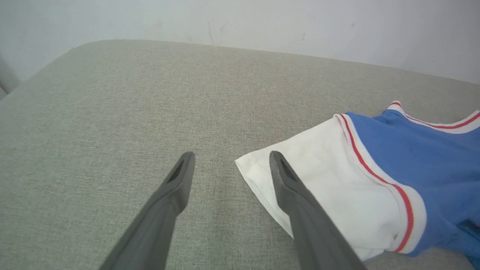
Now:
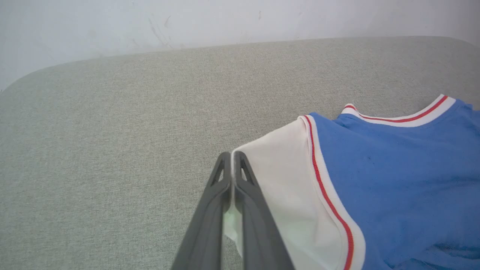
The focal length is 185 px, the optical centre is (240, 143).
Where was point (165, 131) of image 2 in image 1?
[218, 90]
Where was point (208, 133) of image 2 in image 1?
[257, 98]
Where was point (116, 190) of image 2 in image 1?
[169, 121]
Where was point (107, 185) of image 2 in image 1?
[160, 116]
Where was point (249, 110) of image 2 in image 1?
[294, 90]
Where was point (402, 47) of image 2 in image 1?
[433, 78]
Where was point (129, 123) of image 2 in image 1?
[186, 79]
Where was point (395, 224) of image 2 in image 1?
[438, 192]
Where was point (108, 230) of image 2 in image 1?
[155, 149]
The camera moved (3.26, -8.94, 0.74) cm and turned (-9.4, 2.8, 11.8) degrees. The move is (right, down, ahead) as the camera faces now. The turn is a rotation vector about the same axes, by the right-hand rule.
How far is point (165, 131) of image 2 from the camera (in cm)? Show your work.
In image 1: (218, 90)
Lens distortion: small
Without the rotation = (218, 90) rotated by (9.4, -2.8, -11.8) degrees = (193, 62)
Parallax in y = 62 − 131 = -69 px
Pixels from centre = 62 − 143 = -81 px
Depth = (focal length × move down − pixels from centre × move ahead) ÷ parallax = (185 × (-8.94) − (-81) × 0.74) ÷ (-69) = (-1653.9 − (-59.94)) ÷ (-69) = -1593.96 ÷ (-69) = 23.1 cm
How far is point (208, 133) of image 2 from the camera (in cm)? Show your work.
In image 1: (257, 98)
Lens distortion: small
Without the rotation = (257, 98) rotated by (9.4, -2.8, -11.8) degrees = (235, 63)
Parallax in y = 63 − 133 = -70 px
Pixels from centre = 63 − 143 = -80 px
Depth = (focal length × move down − pixels from centre × move ahead) ÷ parallax = (185 × (-8.94) − (-80) × 0.74) ÷ (-70) = (-1653.9 − (-59.2)) ÷ (-70) = -1594.7 ÷ (-70) = 22.8 cm
